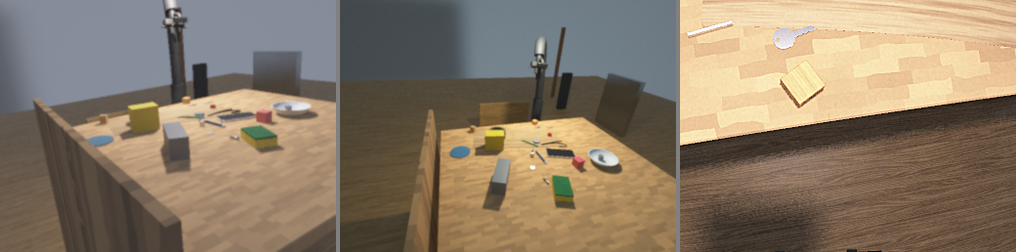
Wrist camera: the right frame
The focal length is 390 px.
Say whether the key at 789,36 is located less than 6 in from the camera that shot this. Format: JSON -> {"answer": false}
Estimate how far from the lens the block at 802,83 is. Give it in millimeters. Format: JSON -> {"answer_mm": 342}
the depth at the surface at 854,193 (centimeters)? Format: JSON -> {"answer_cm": 109.1}
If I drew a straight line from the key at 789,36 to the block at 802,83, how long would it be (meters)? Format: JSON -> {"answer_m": 0.058}
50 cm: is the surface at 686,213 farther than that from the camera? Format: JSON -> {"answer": true}
